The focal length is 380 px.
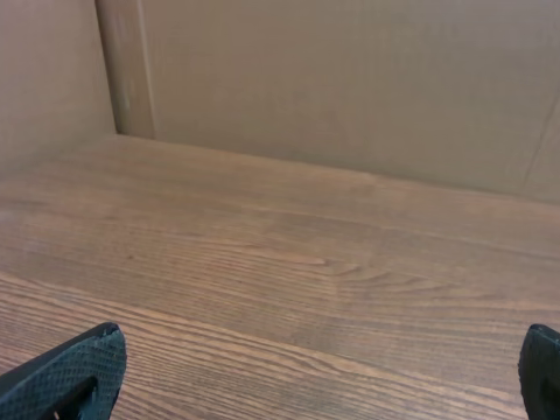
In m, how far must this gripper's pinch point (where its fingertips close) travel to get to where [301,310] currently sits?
0.256

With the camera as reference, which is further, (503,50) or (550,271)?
(503,50)

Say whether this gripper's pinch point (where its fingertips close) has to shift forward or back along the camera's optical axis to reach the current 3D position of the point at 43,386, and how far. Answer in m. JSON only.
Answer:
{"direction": "back", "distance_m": 0.025}

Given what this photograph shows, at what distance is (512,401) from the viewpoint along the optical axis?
260 millimetres

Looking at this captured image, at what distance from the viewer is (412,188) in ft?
1.872

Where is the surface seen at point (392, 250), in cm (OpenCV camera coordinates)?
(13.1, 4.7, 42.9)

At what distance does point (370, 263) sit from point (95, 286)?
0.274 m

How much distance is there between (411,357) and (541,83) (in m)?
0.426

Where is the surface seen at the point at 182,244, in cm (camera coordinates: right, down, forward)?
(-10.7, 3.8, 43.5)

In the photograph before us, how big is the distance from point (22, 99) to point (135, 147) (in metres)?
0.170

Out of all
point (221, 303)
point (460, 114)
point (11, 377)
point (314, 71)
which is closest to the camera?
point (11, 377)

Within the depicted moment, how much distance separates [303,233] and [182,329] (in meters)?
0.186

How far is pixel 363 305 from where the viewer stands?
35.0 cm

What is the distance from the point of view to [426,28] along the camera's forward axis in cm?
50.3

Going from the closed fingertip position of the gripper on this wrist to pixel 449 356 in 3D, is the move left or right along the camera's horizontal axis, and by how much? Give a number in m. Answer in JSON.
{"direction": "right", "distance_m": 0.131}

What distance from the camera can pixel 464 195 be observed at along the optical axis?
0.554 metres

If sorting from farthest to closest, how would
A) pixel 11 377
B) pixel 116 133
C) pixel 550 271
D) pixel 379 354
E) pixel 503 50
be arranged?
pixel 116 133 > pixel 503 50 > pixel 550 271 > pixel 379 354 > pixel 11 377

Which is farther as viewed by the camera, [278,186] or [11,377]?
[278,186]

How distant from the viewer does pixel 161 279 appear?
0.383 m

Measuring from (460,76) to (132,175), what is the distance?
0.502m

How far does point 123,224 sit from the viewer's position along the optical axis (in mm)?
469

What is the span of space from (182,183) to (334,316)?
0.331 meters

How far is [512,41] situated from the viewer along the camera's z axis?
47.2 centimetres

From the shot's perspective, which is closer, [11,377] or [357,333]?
[11,377]

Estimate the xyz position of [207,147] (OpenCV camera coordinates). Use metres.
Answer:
(-0.135, -0.117, 0.730)

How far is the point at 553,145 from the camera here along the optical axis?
0.508 m

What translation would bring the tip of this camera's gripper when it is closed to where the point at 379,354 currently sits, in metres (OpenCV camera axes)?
(0.073, 0.083, 0.206)
